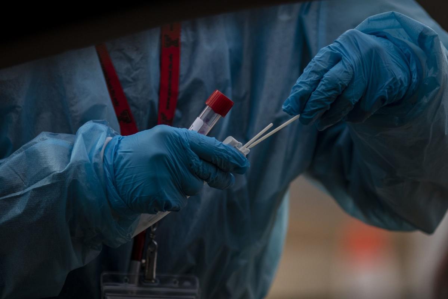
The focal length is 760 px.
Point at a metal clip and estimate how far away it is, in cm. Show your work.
Pixel: (151, 255)
Edge pixels: (150, 280), (153, 224)
Size in the image = √((153 - 150)² + (280 - 224)²) = 56 px
True size ≈ 7.3 cm
Distance = focal length · true size / size in the image = 760 · 7.3 / 56 = 99.1 cm
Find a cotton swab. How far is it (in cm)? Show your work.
Pixel: (274, 131)
Edge pixels: (247, 148), (299, 114)
Size in the image = √((299 - 247)² + (148 - 114)²) = 62 px
True size ≈ 7.1 cm
Distance = focal length · true size / size in the image = 760 · 7.1 / 62 = 87.0 cm
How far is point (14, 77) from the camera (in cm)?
95.8
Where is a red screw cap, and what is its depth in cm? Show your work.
Pixel: (219, 103)
Edge pixels: (210, 96), (229, 110)
Size in the image = √((229 - 210)² + (110 - 96)²) = 24 px
True size ≈ 2.8 cm
Distance = focal length · true size / size in the image = 760 · 2.8 / 24 = 88.7 cm
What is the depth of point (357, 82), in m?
0.879
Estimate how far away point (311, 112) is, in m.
0.875
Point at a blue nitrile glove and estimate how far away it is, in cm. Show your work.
Pixel: (166, 168)
Edge pixels: (107, 176), (244, 157)
Size in the image = √((244 - 107)² + (176 - 157)²) = 138 px
True size ≈ 16.0 cm
Distance = focal length · true size / size in the image = 760 · 16.0 / 138 = 88.1 cm
